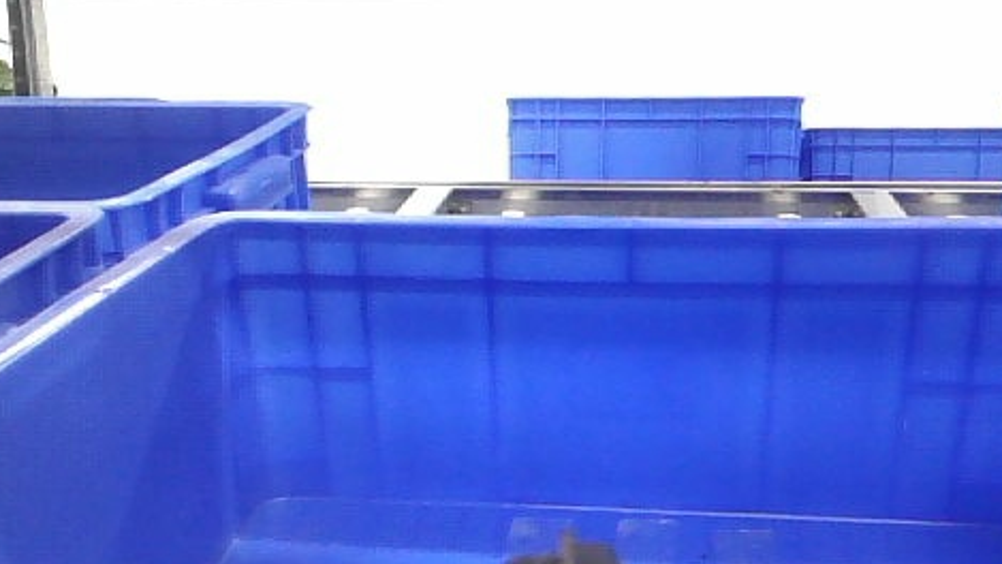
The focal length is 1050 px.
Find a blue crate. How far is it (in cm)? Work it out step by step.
Location: (562, 139)
Edge pixels: (511, 138), (800, 138)
Size in the image = 800 - 511 = 289 px
True size: about 41.8 cm
Distance = focal length * true size / size in the image = 1050 * 41.8 / 289 = 151.9 cm
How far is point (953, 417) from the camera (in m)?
0.515
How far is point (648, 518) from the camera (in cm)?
54.5
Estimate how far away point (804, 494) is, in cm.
53.8
